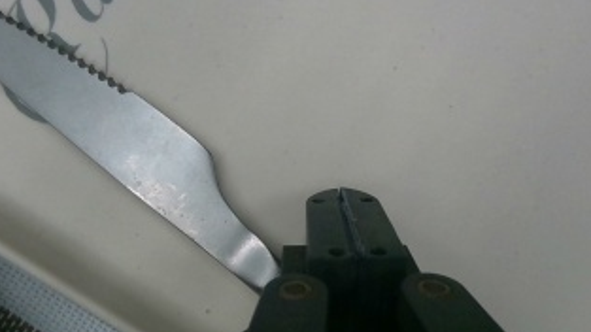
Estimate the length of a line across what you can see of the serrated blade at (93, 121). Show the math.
True size: about 1.8 cm
Endpoints: (76, 144), (118, 91)
Size in pixels = sqrt((118 - 76)^2 + (144 - 91)^2) = 68 px
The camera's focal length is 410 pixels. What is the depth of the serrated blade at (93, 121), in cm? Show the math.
Depth = focal length * true size / size in pixels = 410 * 1.8 / 68 = 10.9 cm
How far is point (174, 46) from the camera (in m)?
0.11
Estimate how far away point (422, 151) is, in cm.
11.4
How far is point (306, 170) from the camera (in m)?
0.11
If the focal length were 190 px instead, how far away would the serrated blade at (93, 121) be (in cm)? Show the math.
Depth = focal length * true size / size in pixels = 190 * 1.8 / 68 = 5.0 cm
